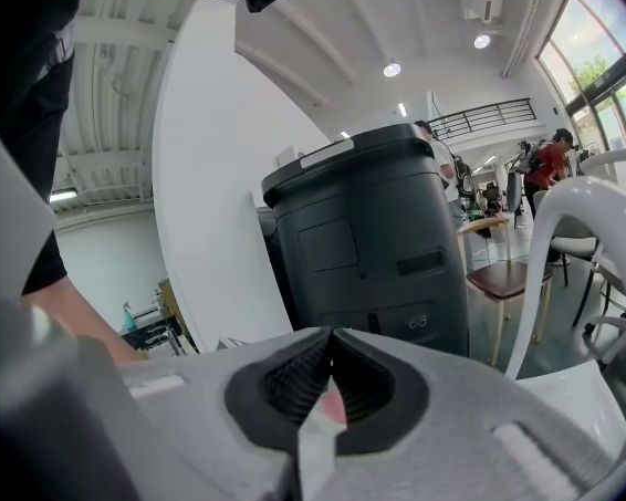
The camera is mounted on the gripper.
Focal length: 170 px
The spot at pixel (194, 270) is at a depth of 32 cm.
The estimated distance from the spot at pixel (424, 171) to the spot at pixel (446, 304) is 34 cm.
Looking through the camera, the spot at pixel (384, 262) is about 38 cm away.
The spot at pixel (442, 344) has a depth from the camera of 35 cm.
The estimated distance from the spot at pixel (194, 270) to the spot at pixel (175, 275) is 4 cm.
